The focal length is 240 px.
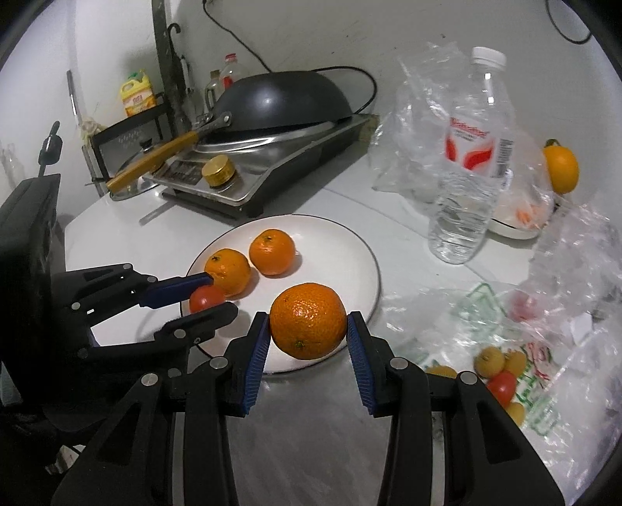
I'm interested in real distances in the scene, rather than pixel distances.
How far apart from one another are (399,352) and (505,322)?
104 millimetres

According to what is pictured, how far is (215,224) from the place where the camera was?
1.068 ft

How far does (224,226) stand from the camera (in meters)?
0.318

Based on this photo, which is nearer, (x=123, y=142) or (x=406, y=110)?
(x=406, y=110)

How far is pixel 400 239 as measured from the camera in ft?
0.879

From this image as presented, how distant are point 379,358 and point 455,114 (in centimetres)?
20.3

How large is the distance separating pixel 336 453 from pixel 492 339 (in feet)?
0.509

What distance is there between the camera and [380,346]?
0.287 feet

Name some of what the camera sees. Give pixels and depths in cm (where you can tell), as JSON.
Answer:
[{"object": "big orange", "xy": [308, 325], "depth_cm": 10.2}, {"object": "water bottle", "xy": [470, 164]}, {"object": "dark wok", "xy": [280, 101], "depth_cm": 33.8}]

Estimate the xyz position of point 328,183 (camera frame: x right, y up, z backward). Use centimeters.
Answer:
(3.5, 11.6, -38.1)

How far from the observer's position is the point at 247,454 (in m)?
0.117

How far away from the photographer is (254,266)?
222 mm

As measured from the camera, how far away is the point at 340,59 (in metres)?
0.436

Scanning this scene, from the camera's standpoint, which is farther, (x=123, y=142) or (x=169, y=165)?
(x=123, y=142)

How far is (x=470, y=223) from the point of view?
0.195 m

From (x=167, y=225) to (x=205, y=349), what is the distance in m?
0.271

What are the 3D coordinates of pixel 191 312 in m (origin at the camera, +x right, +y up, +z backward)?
(-0.083, -0.041, -0.153)

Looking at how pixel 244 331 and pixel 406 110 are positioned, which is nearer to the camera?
pixel 244 331
